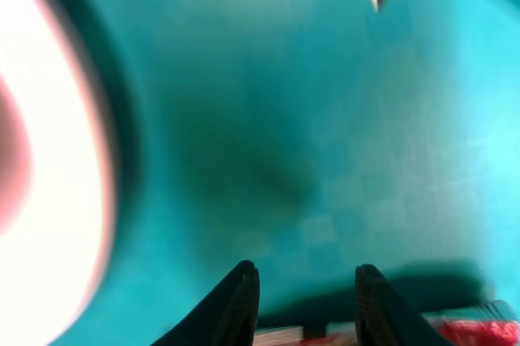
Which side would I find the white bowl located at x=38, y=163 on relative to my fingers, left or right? left
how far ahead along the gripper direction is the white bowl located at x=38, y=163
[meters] 0.031m
